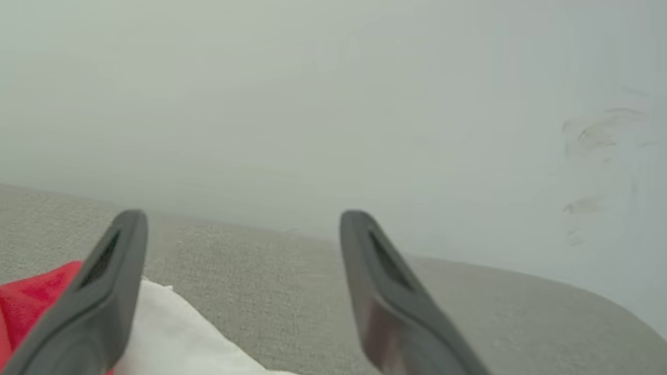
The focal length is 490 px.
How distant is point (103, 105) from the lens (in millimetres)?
568

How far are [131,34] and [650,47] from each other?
23.16 inches

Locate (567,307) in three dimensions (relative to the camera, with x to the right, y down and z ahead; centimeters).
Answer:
(20.3, 10.6, 46.4)

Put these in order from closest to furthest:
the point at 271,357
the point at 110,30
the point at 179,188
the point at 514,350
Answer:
the point at 271,357 < the point at 514,350 < the point at 110,30 < the point at 179,188

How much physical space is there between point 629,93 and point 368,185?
1.015 ft

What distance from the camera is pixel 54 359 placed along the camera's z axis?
0.065 m

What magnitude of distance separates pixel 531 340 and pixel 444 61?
326 mm

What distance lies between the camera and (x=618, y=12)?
584 millimetres

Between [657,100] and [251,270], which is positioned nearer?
[251,270]

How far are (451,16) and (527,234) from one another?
29.5 cm

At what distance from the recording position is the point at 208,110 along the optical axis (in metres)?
0.582

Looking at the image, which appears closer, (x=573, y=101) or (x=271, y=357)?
(x=271, y=357)

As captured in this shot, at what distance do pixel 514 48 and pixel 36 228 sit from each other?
0.533 meters

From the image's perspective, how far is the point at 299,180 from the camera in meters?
0.623

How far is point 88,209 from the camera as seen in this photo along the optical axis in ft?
1.377

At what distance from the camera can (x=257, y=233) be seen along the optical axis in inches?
18.16

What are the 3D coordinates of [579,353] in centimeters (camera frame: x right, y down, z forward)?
(18.1, 12.5, 39.3)

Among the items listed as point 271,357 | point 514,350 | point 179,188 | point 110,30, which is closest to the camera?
point 271,357

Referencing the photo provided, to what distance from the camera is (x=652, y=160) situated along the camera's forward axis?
2.130 feet

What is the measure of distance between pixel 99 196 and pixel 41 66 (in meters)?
0.183

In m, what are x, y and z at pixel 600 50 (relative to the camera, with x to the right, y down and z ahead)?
(0.292, -0.152, 0.596)

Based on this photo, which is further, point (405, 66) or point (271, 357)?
point (405, 66)

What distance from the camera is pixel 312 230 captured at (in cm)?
64.6
